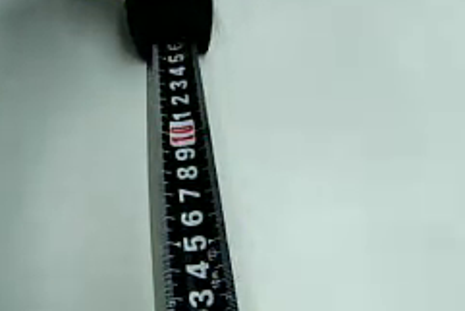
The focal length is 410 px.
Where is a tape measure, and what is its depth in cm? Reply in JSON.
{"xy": [197, 275], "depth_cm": 13.4}
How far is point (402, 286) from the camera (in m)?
0.134
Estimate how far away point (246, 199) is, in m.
0.159
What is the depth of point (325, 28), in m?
0.218
